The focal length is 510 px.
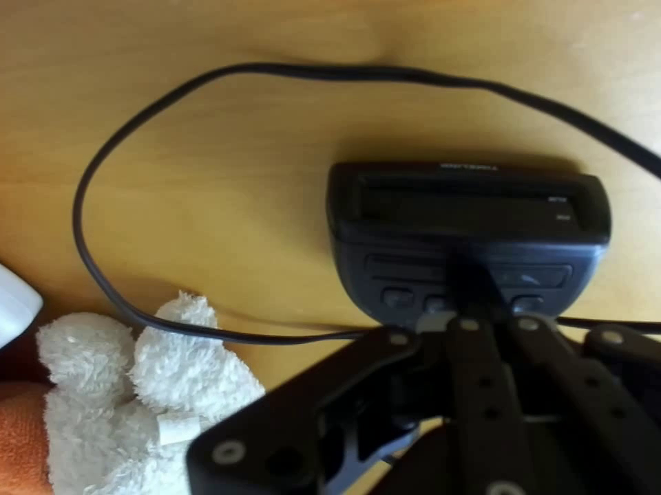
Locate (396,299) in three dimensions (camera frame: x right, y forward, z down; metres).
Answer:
(0.024, 0.180, 0.019)

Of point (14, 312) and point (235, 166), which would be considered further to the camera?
point (14, 312)

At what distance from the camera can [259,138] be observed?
0.193 metres

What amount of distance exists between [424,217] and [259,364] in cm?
13.6

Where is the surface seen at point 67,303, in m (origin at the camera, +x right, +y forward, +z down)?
(-0.124, 0.251, 0.027)

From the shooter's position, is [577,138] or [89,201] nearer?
[577,138]

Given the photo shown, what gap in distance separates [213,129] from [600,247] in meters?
0.143

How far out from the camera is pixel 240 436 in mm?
90

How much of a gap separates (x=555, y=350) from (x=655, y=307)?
149 millimetres

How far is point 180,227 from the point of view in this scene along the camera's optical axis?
0.724 ft

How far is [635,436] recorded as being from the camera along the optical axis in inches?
3.03

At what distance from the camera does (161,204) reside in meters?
0.215

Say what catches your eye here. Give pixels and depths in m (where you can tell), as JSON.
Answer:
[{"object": "black alarm clock", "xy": [480, 205], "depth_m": 0.170}, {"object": "thin black cord", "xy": [321, 70]}]

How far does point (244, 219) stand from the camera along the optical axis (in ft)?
0.706

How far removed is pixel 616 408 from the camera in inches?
3.34

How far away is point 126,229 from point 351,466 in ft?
0.518

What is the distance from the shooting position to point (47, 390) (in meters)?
0.259

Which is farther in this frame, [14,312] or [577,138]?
[14,312]
